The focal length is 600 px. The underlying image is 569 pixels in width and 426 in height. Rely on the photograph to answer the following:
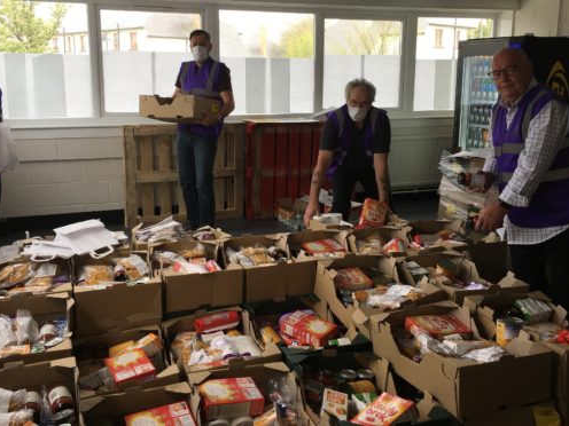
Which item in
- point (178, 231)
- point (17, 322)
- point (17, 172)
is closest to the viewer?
point (17, 322)

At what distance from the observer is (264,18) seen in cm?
633

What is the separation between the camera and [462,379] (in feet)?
5.46

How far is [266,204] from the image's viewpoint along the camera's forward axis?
20.1ft

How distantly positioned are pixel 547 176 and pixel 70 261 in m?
2.07

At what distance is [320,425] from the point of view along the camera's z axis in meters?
1.66

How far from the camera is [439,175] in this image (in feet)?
23.8

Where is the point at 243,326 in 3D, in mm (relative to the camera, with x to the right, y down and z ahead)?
(-155, 433, 2269)

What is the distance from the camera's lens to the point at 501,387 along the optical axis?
5.69 feet

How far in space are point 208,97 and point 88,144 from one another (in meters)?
1.65

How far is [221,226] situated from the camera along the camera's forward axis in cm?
590

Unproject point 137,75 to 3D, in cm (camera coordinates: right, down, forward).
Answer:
(-145, -136, 585)

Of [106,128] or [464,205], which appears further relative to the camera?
[106,128]

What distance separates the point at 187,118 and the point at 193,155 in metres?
0.43

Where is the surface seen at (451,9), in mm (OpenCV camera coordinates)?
(1911, -2332, 6898)

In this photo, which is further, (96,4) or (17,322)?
(96,4)

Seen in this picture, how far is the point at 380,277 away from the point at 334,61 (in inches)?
182

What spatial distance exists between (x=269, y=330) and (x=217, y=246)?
552 mm

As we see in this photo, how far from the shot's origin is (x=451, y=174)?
3.86 m

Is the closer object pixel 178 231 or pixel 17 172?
pixel 178 231

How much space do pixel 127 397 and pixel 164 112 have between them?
10.1 feet

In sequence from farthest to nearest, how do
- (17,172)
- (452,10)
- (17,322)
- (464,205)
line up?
(452,10), (17,172), (464,205), (17,322)

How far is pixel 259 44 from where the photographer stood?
633 cm
